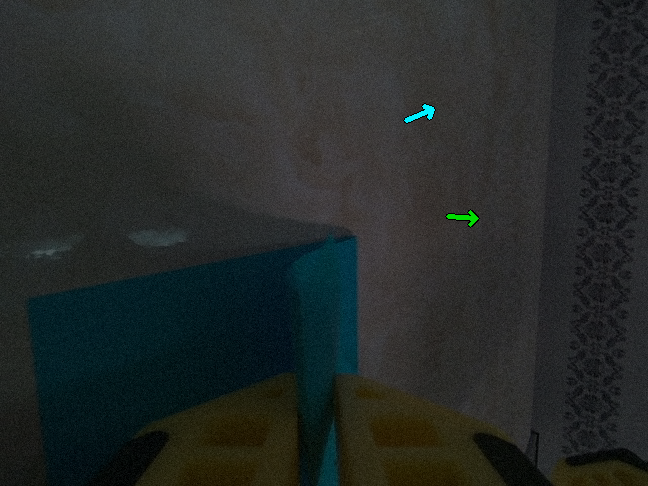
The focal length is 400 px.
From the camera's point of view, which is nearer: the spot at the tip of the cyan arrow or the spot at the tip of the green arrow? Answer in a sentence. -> The spot at the tip of the cyan arrow is closest.
